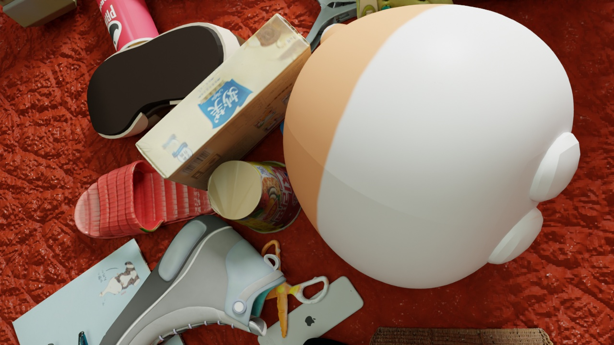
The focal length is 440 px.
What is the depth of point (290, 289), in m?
0.565
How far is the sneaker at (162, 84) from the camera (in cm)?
61.9
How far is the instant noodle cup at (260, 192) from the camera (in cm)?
54.7
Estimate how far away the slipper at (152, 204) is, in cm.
62.1
